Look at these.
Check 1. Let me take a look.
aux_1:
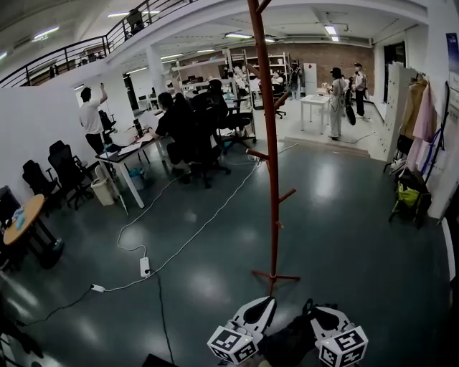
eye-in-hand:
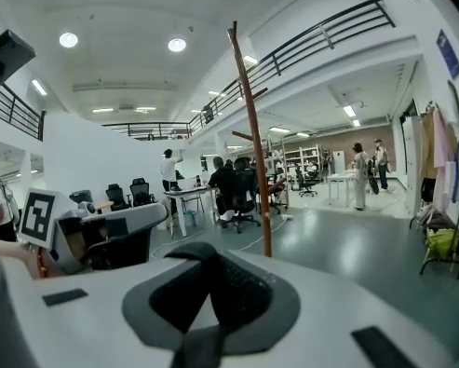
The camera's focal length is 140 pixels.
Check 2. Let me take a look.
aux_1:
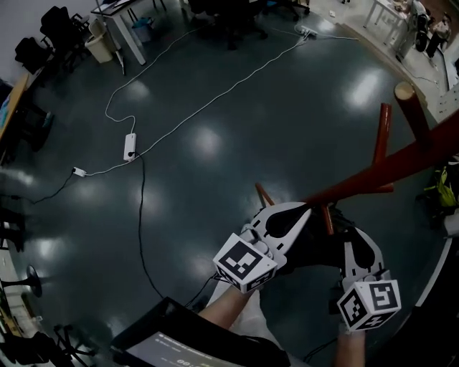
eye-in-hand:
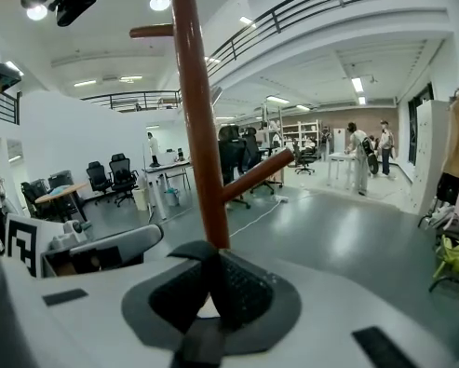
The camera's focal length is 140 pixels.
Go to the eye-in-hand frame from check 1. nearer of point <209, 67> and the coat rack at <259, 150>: the coat rack at <259, 150>
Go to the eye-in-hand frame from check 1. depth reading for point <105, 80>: 379 cm
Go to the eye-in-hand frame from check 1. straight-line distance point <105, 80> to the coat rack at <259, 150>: 762 cm
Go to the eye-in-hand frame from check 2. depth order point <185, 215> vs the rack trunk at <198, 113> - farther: point <185, 215>
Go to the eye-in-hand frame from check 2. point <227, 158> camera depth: 175 cm
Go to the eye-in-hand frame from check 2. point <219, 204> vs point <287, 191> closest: point <219, 204>
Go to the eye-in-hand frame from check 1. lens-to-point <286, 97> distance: 258 cm
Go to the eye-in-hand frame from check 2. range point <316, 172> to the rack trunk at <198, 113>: 545 cm
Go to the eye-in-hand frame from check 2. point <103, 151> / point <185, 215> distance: 337 cm
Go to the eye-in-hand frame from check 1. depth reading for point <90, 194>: 276 cm
